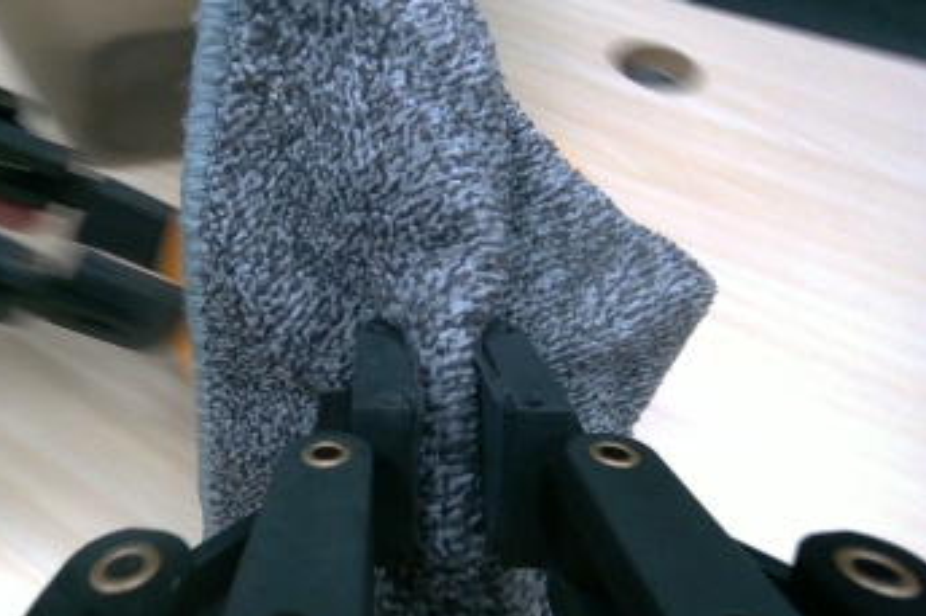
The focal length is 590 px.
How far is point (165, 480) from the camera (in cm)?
20.1
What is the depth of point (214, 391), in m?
0.109
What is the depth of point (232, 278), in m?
0.099
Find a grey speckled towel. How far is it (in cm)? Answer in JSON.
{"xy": [386, 203], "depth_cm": 10.0}
